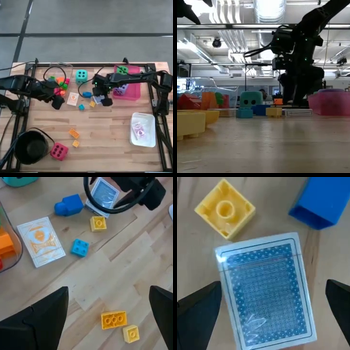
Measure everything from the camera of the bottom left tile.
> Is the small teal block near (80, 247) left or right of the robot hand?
Compared with the jaws, the small teal block near (80, 247) is off to the left.
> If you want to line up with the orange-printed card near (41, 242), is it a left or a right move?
The orange-printed card near (41, 242) lies to the gripper's left.
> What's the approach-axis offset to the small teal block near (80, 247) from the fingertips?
The approach depth from the fingertips to the small teal block near (80, 247) is about 243mm.
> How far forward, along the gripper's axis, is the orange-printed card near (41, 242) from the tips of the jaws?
The forward distance from the fingertips along the tool axis to the orange-printed card near (41, 242) is 215mm.
